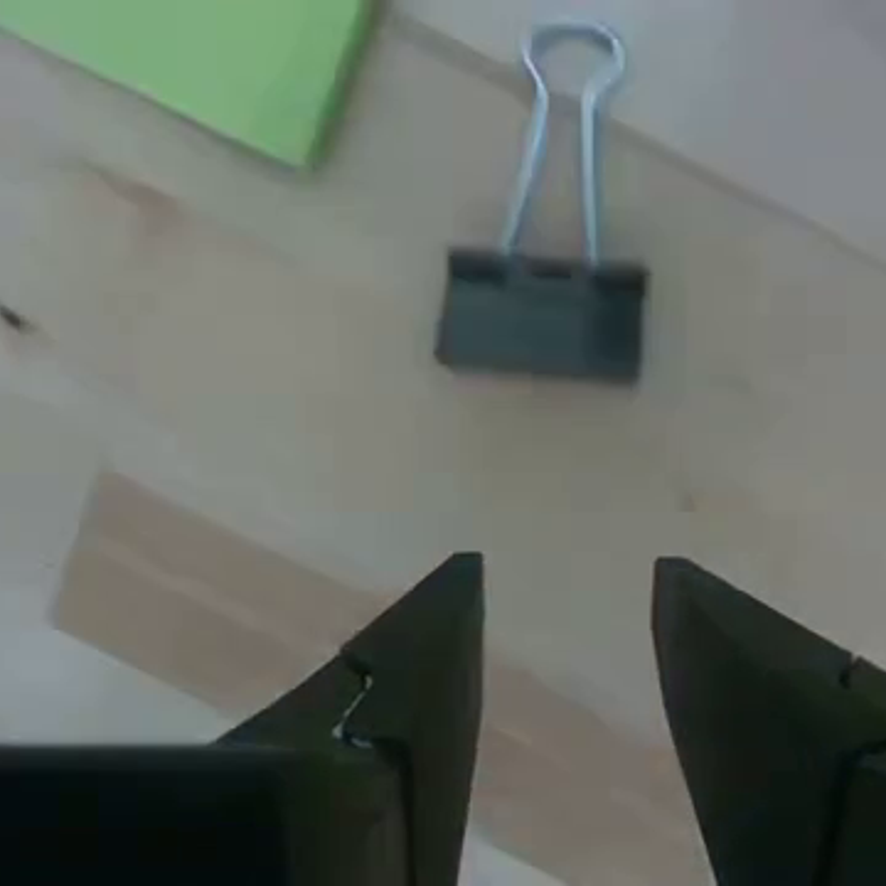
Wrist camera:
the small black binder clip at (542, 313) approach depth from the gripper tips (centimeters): 4
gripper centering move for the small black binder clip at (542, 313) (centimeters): 0 left and 3 up
